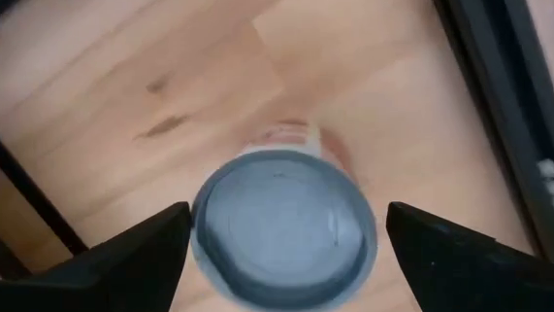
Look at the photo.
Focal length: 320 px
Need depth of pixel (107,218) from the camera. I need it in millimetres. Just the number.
188
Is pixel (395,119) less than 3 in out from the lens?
No
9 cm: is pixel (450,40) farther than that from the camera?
Yes
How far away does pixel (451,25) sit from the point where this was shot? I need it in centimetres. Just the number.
14.4
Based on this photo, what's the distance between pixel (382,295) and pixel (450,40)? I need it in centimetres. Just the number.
14.5
